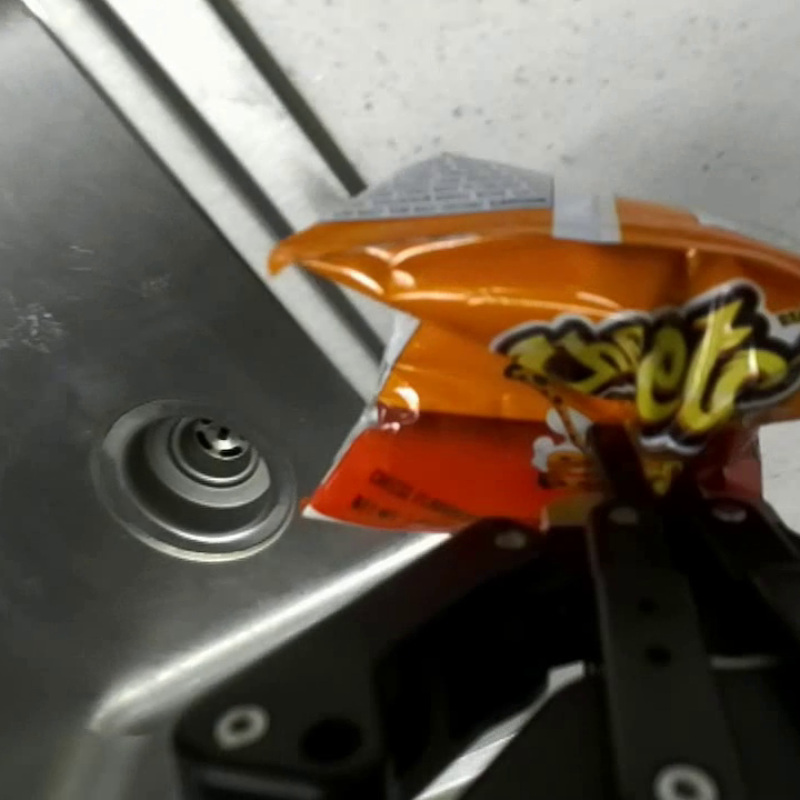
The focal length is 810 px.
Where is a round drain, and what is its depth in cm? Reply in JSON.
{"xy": [191, 479], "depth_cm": 51.9}
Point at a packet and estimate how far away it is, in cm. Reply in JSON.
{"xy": [606, 312], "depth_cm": 13.5}
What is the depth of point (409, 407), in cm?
16.1
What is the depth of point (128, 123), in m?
0.255
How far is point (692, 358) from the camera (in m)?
0.137
